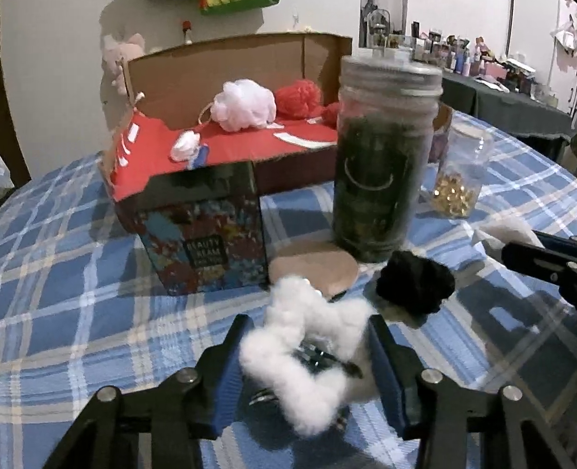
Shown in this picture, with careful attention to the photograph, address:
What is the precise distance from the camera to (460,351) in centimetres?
12.8

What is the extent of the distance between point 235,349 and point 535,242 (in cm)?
17.6

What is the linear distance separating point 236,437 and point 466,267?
184 mm

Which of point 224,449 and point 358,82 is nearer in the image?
point 224,449

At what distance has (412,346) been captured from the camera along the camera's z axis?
0.136 metres

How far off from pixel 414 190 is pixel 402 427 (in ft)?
0.440

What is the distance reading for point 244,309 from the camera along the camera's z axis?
0.516ft

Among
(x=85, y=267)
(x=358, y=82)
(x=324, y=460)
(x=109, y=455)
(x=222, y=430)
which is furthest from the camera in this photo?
(x=85, y=267)

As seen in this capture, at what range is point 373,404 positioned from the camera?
0.371 feet

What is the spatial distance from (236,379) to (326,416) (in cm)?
3.7

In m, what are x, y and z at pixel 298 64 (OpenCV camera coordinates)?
(0.013, -0.286, 0.420)

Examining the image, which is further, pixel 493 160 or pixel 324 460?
pixel 493 160

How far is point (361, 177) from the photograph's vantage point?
0.155 metres

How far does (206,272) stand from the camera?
0.163 metres

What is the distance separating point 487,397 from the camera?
59 millimetres

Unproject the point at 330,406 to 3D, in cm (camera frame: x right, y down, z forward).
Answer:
(1.5, 6.5, 9.3)

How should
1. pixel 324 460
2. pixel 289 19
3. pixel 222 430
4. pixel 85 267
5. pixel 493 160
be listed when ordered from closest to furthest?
pixel 222 430
pixel 324 460
pixel 85 267
pixel 493 160
pixel 289 19

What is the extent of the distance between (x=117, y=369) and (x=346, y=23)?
151.0cm

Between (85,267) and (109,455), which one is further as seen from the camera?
(85,267)

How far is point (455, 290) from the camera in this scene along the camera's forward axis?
0.162 meters

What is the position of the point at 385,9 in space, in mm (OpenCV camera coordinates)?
(1286, -3248, 2957)

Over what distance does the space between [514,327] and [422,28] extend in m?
1.711

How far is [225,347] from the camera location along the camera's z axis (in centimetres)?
9.3
